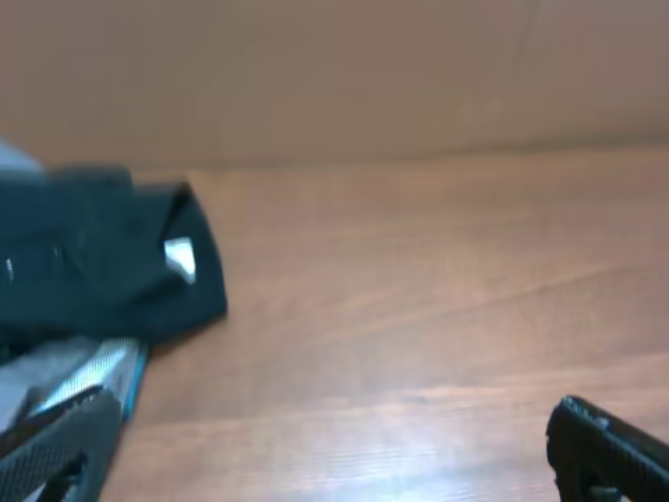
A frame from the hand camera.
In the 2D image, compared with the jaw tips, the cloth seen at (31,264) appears higher.
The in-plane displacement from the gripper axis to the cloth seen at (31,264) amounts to 24.0 cm to the left and 9.0 cm down.
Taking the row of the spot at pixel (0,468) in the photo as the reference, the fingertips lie above it.
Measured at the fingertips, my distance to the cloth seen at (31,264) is 35.0 cm.
